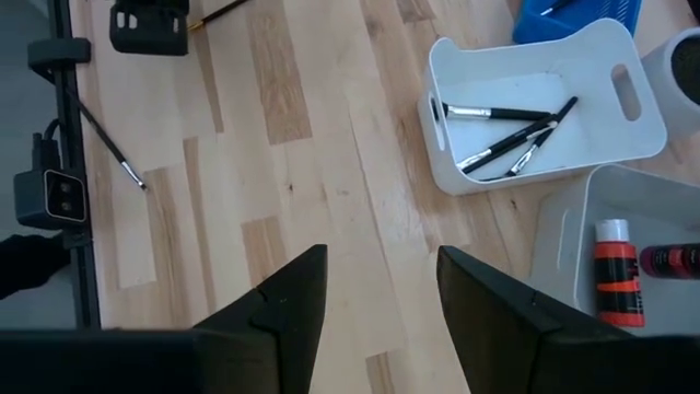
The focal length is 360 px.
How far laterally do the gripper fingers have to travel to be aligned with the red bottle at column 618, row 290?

Approximately 0.238 metres to the right.

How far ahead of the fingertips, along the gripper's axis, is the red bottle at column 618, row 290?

Looks like 0.181 metres.

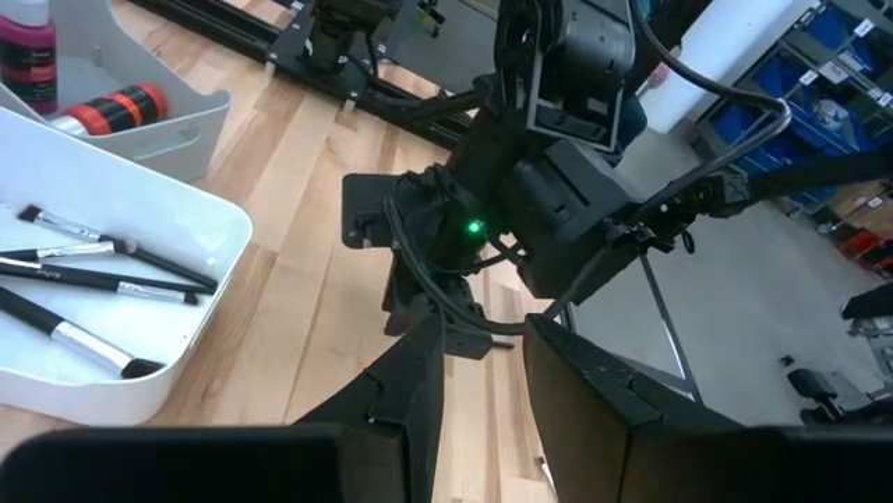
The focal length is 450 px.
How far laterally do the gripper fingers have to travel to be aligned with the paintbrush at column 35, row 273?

Approximately 0.273 metres to the left.

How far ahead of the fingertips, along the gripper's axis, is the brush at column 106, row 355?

Looks like 0.139 metres.

